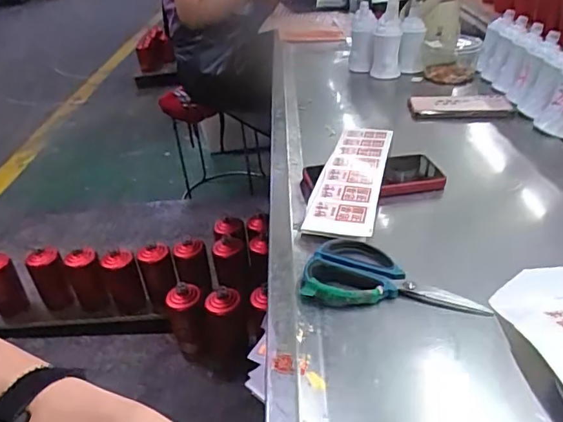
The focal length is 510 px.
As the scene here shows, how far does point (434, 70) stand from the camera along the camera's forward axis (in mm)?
1040

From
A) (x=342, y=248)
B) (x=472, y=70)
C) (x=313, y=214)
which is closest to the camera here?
(x=342, y=248)

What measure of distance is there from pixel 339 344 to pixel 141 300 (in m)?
1.018

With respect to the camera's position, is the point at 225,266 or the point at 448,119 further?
the point at 225,266

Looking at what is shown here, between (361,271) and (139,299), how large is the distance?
98.8 centimetres

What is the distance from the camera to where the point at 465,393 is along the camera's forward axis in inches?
14.59

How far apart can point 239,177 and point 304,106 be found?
1.270 metres

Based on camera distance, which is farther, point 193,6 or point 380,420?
point 193,6

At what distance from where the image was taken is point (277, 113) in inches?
33.60

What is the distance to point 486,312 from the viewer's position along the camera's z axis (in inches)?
17.17

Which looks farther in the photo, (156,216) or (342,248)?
(156,216)

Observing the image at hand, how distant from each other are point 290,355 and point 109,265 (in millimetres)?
1008

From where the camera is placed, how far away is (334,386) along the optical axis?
0.391 m

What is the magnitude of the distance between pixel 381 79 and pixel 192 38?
803 millimetres

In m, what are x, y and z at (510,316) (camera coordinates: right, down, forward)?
(0.190, 0.088, 0.426)

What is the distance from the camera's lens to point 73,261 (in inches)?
52.33

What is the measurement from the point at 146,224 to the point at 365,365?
4.546 feet

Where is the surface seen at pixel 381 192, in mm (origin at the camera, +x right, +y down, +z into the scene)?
(121, -22, 617)

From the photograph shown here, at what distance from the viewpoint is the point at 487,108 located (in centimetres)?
87.0

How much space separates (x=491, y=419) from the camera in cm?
35.4

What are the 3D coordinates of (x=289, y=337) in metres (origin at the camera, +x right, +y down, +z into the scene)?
(0.007, 0.105, 0.425)

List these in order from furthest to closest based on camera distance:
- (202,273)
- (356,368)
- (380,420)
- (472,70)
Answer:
(202,273), (472,70), (356,368), (380,420)

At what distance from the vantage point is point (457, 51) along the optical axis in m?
1.025
